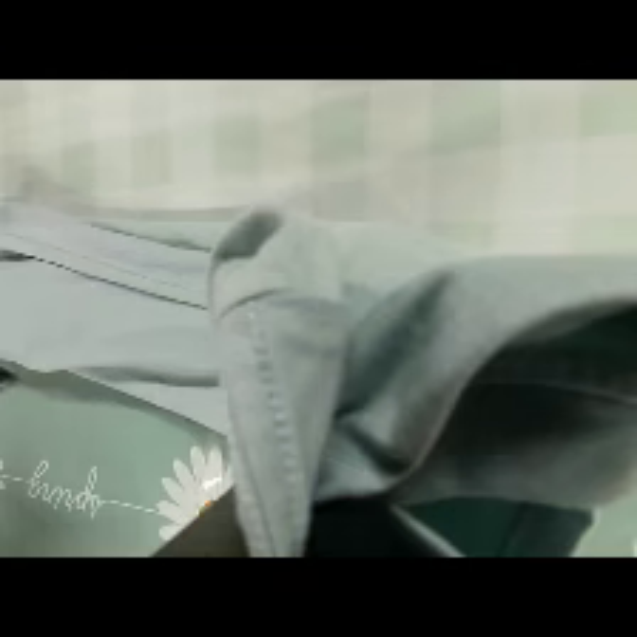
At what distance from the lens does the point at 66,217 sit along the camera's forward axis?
537 millimetres

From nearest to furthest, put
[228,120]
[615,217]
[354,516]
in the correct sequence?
[354,516]
[615,217]
[228,120]

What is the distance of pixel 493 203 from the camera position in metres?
0.36

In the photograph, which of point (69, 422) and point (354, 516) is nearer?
point (354, 516)

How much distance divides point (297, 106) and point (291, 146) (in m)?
0.03

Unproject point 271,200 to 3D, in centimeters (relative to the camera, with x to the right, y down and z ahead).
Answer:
(-0.3, -10.3, 43.6)

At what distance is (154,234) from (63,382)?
0.16 metres

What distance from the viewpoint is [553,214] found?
0.34 meters

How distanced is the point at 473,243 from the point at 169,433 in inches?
10.55

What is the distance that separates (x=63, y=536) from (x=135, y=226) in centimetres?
28.2

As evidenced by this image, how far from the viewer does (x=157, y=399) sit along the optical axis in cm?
50.0

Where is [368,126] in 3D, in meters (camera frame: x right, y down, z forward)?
(0.056, -0.138, 0.396)

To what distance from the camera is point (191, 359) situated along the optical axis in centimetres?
47.3

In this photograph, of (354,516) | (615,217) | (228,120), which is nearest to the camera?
(354,516)

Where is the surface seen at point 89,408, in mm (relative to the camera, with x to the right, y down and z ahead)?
(-157, 45, 548)

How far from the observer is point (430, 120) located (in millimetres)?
374

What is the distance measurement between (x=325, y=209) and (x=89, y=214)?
213 mm

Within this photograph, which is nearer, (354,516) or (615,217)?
(354,516)

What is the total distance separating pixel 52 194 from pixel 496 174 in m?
0.36

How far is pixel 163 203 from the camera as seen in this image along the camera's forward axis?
0.48 meters

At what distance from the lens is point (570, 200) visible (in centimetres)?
33.7

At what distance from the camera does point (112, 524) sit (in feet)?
1.79
